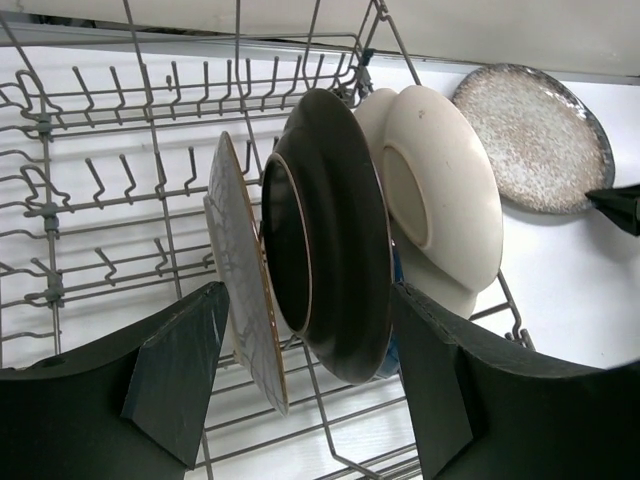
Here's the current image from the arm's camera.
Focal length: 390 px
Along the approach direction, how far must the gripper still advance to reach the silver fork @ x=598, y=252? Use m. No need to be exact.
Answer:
no silver fork visible
